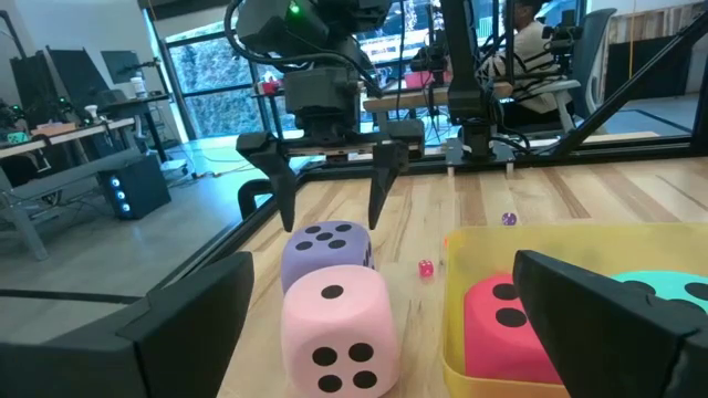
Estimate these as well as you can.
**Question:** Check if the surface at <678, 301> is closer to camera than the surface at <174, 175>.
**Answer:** Yep

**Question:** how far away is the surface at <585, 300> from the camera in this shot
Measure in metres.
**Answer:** 0.08

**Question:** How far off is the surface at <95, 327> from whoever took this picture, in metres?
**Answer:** 0.06

